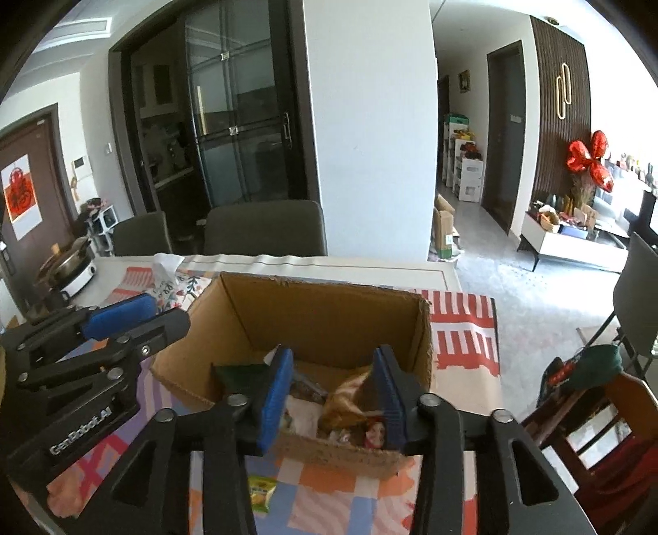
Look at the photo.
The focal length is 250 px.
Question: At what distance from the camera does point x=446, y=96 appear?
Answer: Roughly 325.9 cm.

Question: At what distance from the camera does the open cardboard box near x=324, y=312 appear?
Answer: Roughly 27.0 cm.

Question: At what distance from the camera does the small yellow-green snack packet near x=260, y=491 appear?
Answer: Roughly 19.9 cm.

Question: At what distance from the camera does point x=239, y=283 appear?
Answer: Roughly 28.1 cm.

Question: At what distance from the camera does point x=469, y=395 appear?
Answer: Roughly 28.3 cm.

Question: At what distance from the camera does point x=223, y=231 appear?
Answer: Roughly 67.1 cm.

